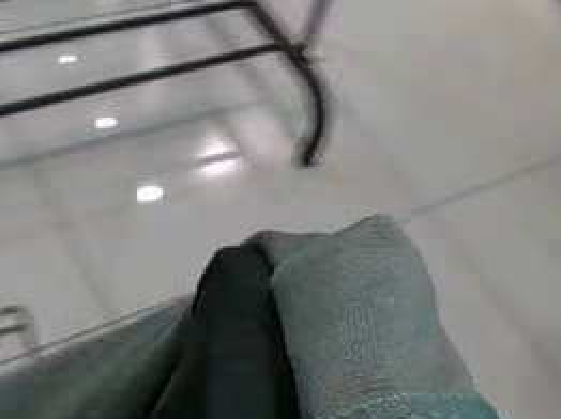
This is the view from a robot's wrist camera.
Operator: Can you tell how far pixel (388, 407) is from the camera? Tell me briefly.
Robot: The camera depth at pixel (388, 407) is 6.8 centimeters.
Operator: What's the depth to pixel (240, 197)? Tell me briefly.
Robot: The image puts pixel (240, 197) at a depth of 122.5 centimeters.
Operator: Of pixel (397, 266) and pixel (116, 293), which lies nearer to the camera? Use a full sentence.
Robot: Of pixel (397, 266) and pixel (116, 293), the shallower in depth is pixel (397, 266).
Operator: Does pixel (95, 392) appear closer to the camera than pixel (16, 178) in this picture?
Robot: Yes.
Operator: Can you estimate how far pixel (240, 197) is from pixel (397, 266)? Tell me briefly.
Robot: Pixel (397, 266) and pixel (240, 197) sit about 114.3 centimeters from each other.
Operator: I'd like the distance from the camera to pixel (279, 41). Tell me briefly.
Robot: The camera depth at pixel (279, 41) is 126.6 centimeters.
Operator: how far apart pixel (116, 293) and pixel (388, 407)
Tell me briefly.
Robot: The straight-line distance between pixel (116, 293) and pixel (388, 407) is 103.4 centimeters.
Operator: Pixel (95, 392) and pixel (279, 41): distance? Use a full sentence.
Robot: The actual distance between pixel (95, 392) and pixel (279, 41) is close to 118.0 centimeters.
